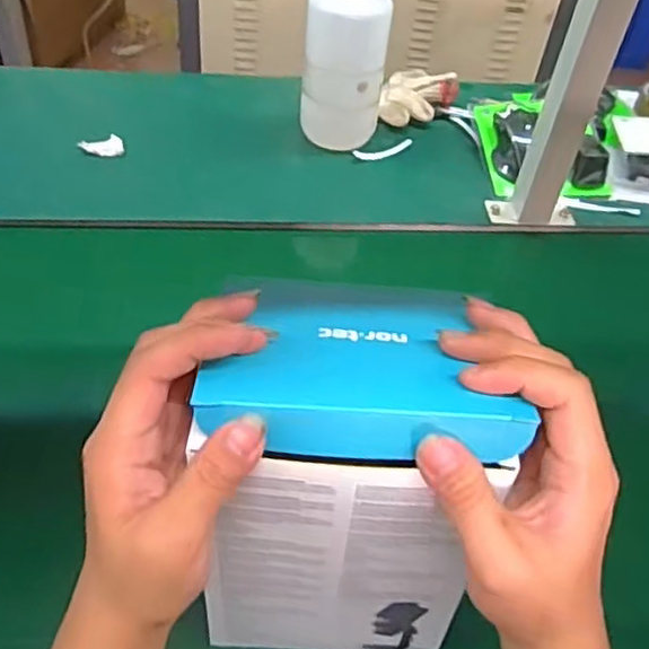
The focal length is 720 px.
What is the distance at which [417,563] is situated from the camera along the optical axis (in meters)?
0.38

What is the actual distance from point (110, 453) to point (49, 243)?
525mm

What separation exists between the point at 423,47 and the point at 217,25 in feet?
1.84

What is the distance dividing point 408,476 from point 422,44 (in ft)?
6.06

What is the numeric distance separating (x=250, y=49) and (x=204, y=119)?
3.593ft

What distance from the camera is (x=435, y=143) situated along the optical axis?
931 mm

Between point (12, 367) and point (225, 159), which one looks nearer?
point (12, 367)

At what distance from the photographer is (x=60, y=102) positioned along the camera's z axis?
0.94 m

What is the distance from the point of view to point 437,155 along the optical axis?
0.92m

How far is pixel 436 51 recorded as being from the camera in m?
1.95

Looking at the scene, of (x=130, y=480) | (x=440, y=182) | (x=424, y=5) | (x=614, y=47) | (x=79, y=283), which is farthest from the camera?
(x=424, y=5)

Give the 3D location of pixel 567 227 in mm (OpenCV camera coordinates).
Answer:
(282, -113, 838)

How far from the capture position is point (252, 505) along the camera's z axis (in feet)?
1.13

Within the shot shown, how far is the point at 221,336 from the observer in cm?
30.5

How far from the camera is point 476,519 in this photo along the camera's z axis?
0.30 metres

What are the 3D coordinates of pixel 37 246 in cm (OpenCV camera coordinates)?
(-30.5, -8.3, 75.9)

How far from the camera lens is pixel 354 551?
378 mm

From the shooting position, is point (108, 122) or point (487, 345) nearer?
point (487, 345)

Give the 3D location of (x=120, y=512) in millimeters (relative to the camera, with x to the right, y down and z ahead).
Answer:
(-85, 79, 299)

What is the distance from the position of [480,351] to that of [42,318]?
543mm

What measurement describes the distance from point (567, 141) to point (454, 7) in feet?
4.28

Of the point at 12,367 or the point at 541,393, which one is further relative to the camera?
the point at 12,367

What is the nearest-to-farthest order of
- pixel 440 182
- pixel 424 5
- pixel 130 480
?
pixel 130 480 → pixel 440 182 → pixel 424 5
